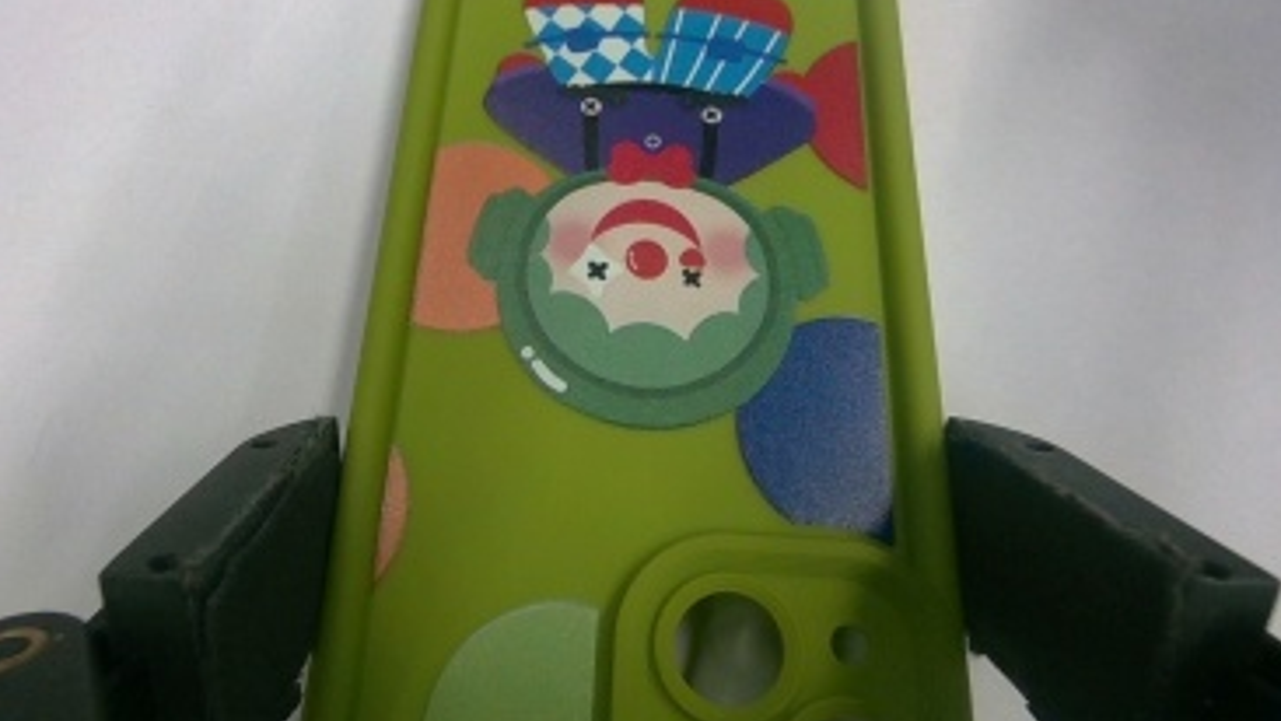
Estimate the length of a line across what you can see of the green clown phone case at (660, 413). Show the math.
Actual size ≈ 6.7 cm
Opposite edges: (355, 413), (939, 413)
Size in the image = 939 − 355 = 584 px
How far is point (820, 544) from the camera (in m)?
0.081
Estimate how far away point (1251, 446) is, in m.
0.114
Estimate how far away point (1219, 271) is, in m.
0.122
